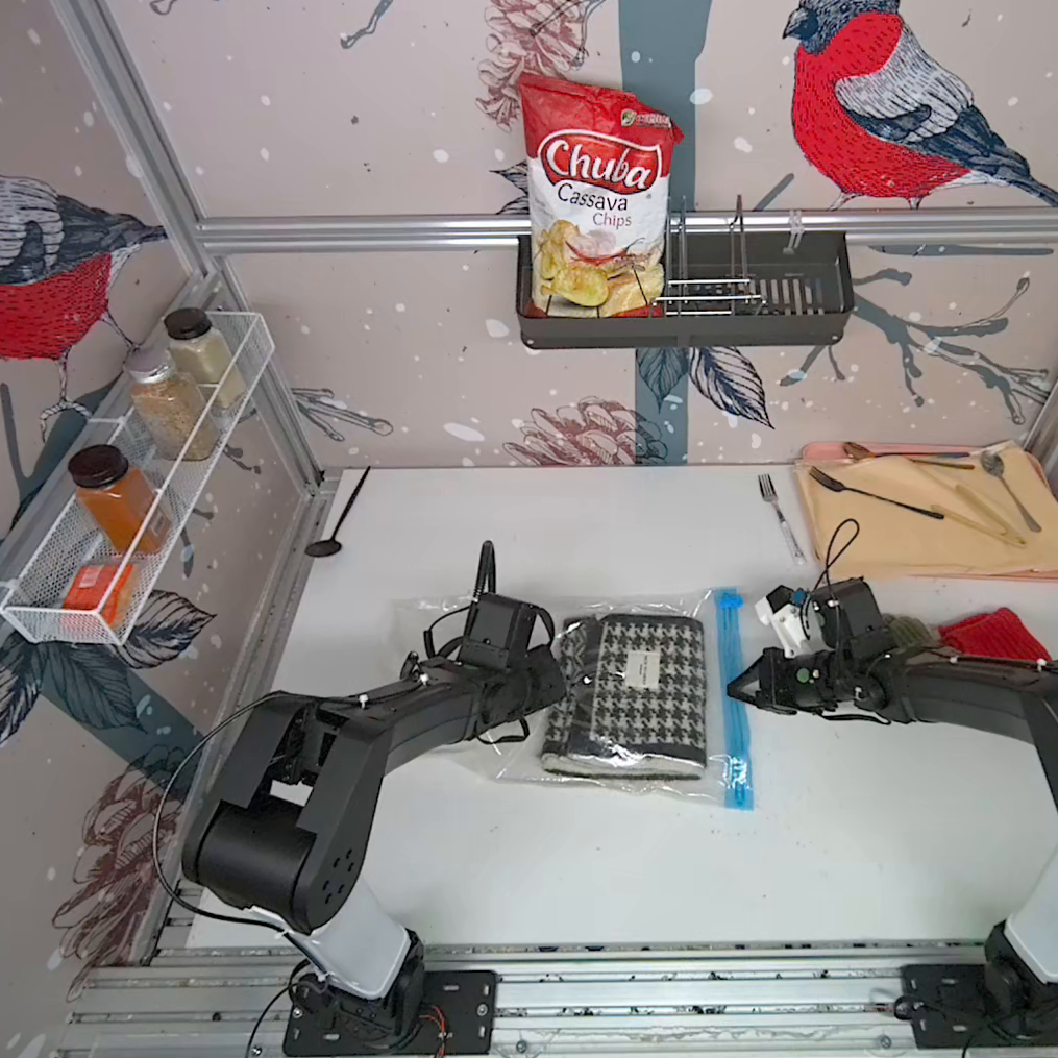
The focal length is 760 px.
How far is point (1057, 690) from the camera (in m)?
0.516
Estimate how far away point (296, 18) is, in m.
0.793
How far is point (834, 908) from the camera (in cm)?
83.5
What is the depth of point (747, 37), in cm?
83.4
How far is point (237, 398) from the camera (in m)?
0.887
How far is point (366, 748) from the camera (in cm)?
48.6
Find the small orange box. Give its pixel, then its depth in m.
(98, 587), 0.684 m
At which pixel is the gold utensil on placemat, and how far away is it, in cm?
(999, 526), 115.2 cm
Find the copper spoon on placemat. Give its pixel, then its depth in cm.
(854, 451), 124.1 cm
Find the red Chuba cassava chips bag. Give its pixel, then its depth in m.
(596, 160), 0.797 m
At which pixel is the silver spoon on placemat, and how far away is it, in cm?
(992, 462), 122.9 cm
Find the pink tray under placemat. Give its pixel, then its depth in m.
(810, 457), 1.254 m
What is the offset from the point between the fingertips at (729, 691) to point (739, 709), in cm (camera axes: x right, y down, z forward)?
1.1, 1.9, -1.3
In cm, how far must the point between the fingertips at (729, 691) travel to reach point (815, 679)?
14.3
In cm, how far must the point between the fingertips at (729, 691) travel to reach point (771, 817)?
15.2
